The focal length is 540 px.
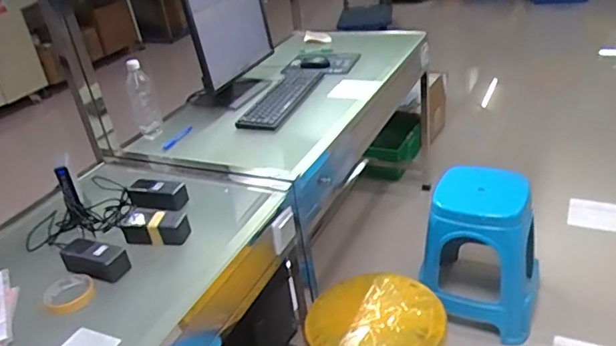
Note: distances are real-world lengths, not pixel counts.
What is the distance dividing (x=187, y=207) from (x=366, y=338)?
1.564 feet

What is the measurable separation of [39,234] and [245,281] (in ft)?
1.450

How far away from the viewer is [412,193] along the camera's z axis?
7.532 ft

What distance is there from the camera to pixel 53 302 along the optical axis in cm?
95.6

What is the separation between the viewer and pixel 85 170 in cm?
136.5

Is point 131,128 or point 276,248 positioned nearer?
point 276,248

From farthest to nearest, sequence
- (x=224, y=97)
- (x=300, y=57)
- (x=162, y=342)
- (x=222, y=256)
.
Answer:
1. (x=300, y=57)
2. (x=224, y=97)
3. (x=222, y=256)
4. (x=162, y=342)

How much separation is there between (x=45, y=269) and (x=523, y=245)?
3.945 feet

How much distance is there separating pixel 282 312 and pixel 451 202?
583 millimetres

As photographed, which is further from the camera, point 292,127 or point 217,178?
point 292,127

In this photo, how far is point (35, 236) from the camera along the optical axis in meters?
1.109

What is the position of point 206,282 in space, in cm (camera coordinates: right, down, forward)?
(-18.5, 19.8, 97.2)

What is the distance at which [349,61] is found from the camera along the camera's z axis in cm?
184.8

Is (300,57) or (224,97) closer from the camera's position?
(224,97)

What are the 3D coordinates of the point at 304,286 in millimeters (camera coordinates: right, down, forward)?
(-9, 338, 1588)

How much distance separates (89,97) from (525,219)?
4.469 ft

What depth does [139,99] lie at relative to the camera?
1.503m

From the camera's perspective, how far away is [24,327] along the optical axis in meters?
0.896

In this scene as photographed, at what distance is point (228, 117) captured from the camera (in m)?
1.516

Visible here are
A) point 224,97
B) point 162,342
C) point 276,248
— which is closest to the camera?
point 162,342

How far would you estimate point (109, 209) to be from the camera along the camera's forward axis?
3.709 ft

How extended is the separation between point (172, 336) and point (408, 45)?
1334 millimetres

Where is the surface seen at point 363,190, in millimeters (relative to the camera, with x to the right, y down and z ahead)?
(234, 75, 2273)
